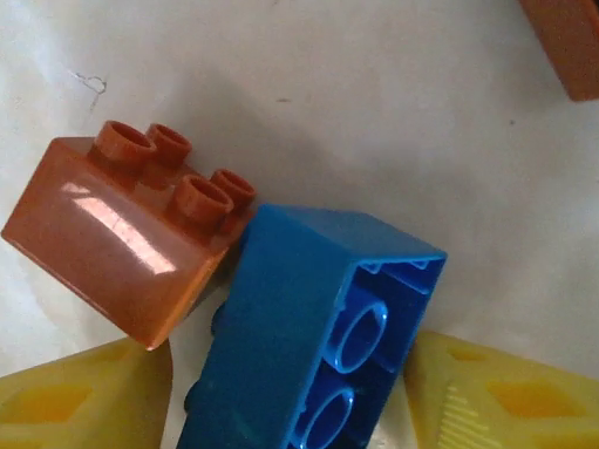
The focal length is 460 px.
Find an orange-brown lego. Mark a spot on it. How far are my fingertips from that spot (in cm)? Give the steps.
Where the fingertips would meet: at (289, 355), depth ≈ 9.3 cm
Orange-brown lego: at (113, 213), depth ≈ 7.0 cm
Forward = object depth - fingertip depth = 7.0 - 9.3 = -2.3 cm
Right of the fingertips ≈ -2.7 cm
Down from the fingertips ≈ -3.0 cm
Total distance = √(forward² + right² + down²) = √((-2.3)² + (-2.7)² + (-3.0)²) = 4.6 cm
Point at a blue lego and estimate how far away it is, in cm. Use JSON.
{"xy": [334, 286], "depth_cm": 6.3}
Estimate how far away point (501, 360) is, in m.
0.076
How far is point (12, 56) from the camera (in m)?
0.105
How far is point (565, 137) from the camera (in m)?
0.086
